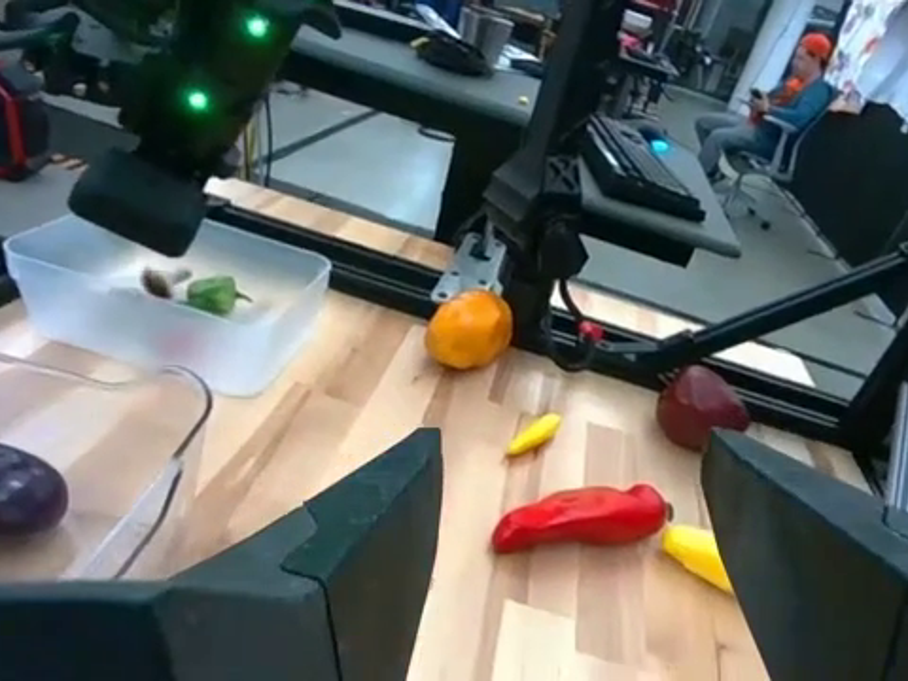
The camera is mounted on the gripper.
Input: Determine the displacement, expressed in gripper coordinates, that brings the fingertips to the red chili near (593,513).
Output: The gripper should go 36 mm right, 183 mm down and 242 mm forward.
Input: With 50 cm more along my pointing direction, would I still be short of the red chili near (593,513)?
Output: no
